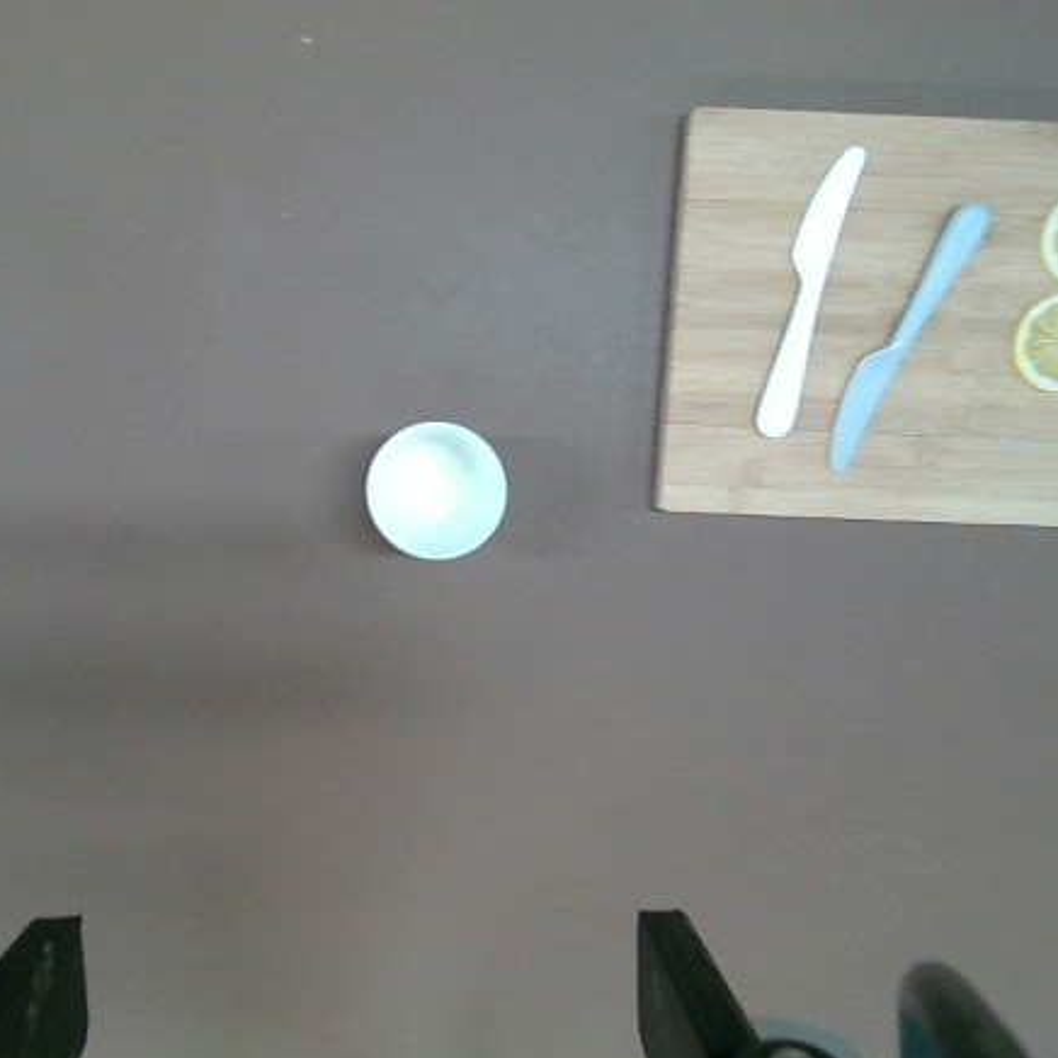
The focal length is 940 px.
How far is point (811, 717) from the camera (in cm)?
63.1
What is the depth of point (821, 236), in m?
0.562
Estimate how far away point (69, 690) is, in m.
0.624
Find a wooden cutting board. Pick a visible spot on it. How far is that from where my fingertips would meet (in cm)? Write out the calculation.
Where the fingertips would meet: pixel (361, 928), depth ≈ 16.4 cm
Wooden cutting board: pixel (709, 246), depth ≈ 56.4 cm
Forward = object depth - fingertip depth = 56.4 - 16.4 = 40.0 cm
Right of the fingertips ≈ 18.4 cm
Down from the fingertips ≈ -26.5 cm
Straight-line distance = √(forward² + right² + down²) = √(40.0² + 18.4² + (-26.5)²) = 51.4 cm
